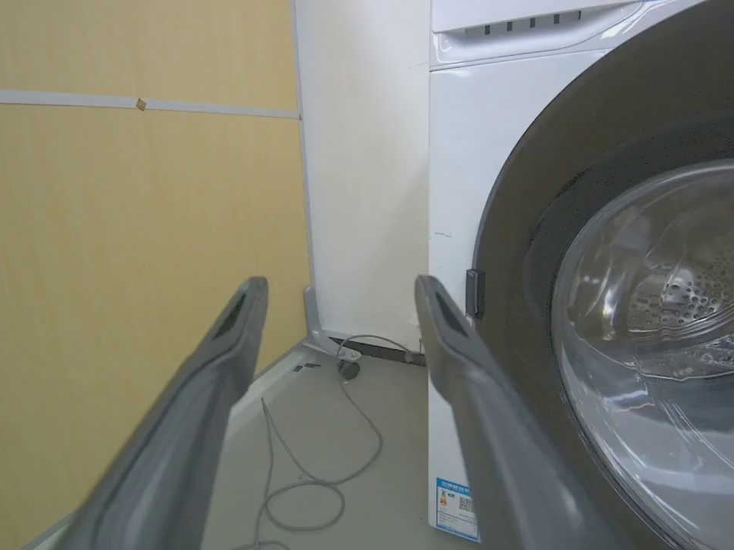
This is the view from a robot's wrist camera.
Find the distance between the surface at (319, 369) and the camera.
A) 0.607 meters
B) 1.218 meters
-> B)
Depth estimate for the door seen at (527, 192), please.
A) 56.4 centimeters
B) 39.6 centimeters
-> B)
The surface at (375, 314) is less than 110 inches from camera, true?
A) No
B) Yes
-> B)
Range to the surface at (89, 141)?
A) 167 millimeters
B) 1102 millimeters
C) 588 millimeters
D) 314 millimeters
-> C)
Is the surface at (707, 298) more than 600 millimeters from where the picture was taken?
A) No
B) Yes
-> A)
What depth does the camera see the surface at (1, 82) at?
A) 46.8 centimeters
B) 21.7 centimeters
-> A)
